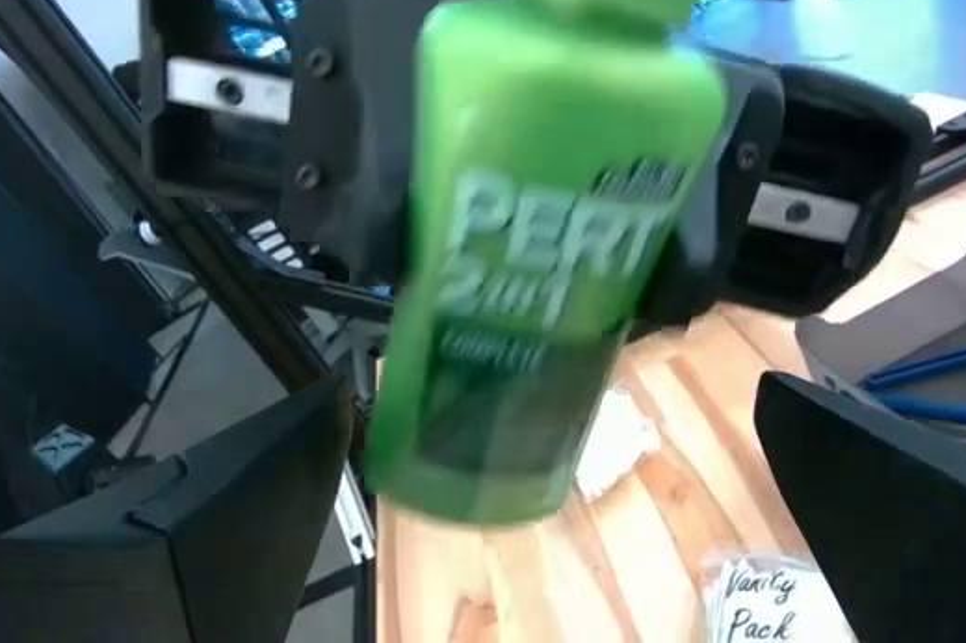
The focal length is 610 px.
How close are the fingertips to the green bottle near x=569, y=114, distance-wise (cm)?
Approx. 5.6 cm
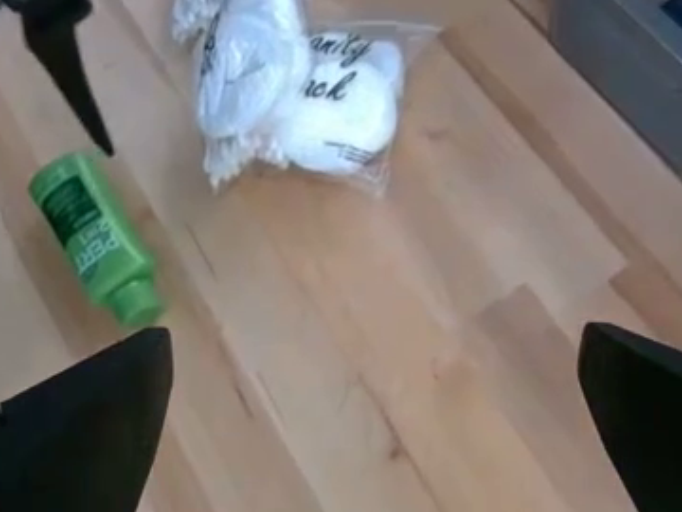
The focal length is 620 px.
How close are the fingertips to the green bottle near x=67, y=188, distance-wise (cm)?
Approx. 25.5 cm
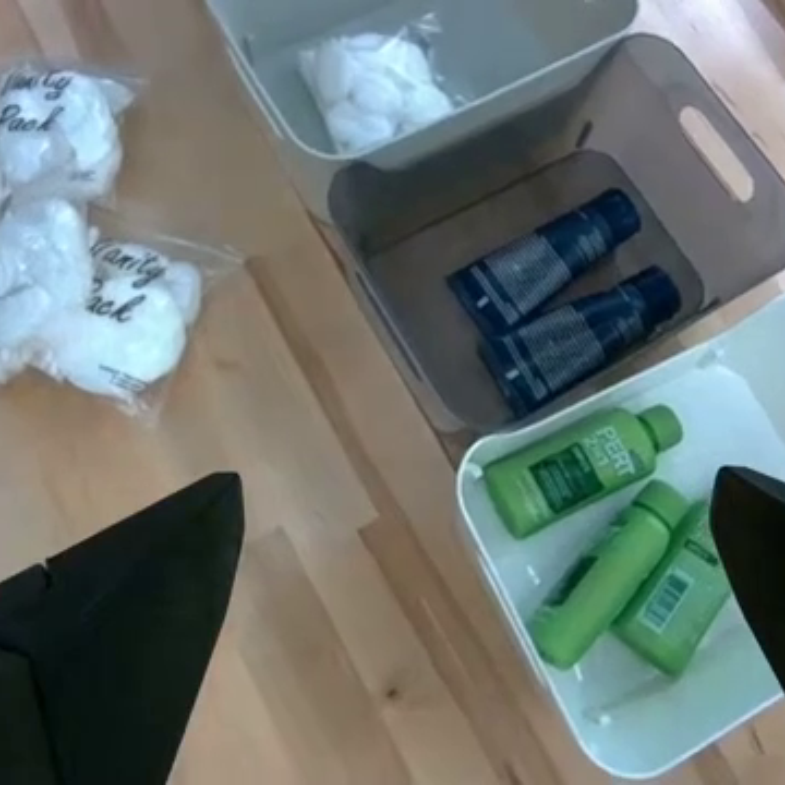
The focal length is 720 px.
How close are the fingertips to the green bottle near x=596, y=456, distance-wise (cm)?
Approx. 23.9 cm
